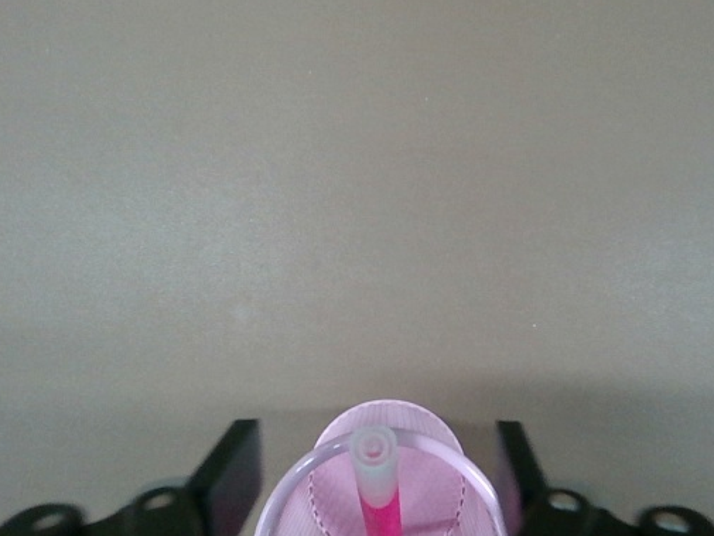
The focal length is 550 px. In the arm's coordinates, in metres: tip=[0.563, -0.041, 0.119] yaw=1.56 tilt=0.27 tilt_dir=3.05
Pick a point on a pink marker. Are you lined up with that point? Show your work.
Pink marker: at (382, 516)
Going straight down, the gripper lands at: (378, 461)
Offset right in the image ≈ -0.001 m
Offset up in the image ≈ -0.027 m
Image right, in the arm's axes = (cos(yaw), sin(yaw)) = (cos(1.56), sin(1.56)) = (0.011, 1.000)
Image up, in the arm's axes = (-sin(yaw), cos(yaw)) = (-1.000, 0.011)
Move = offset right × image right + offset up × image up = -0.001 × (0.011, 1.000) + (-0.027) × (-1.000, 0.011) = (0.027, -0.001) m
Goal = tip + move = (0.563, -0.041) + (0.027, -0.001) = (0.590, -0.042) m
Length of the move = √(0.027² + (-0.001)²) = 0.027 m
Lined up (within 0.02 m)? 0.027 ≥ 0.02, so no
